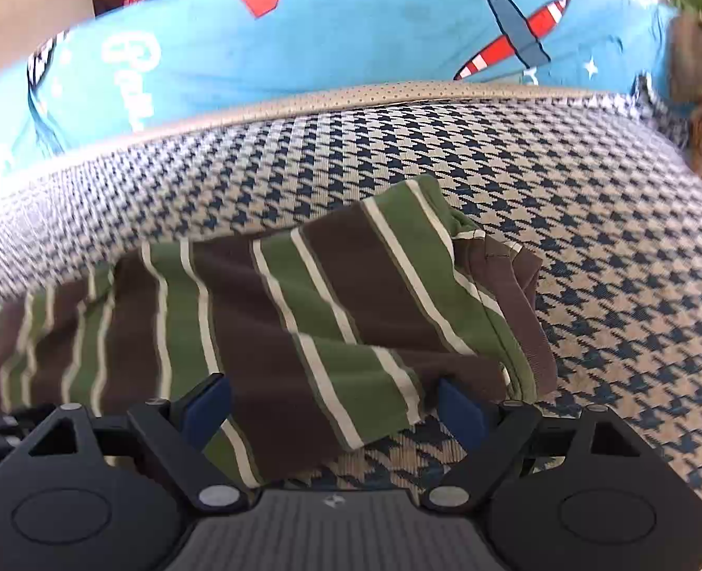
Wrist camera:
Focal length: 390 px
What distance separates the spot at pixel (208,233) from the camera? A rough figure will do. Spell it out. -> Twenty-nine centimetres
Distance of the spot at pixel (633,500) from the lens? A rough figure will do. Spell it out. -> Five centimetres
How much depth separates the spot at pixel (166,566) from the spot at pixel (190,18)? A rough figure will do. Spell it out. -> Thirty-two centimetres
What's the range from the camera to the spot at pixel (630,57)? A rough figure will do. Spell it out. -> Thirty-seven centimetres
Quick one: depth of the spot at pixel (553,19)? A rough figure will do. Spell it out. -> Thirty-six centimetres
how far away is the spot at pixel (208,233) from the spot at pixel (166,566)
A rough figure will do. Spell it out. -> Twenty-seven centimetres
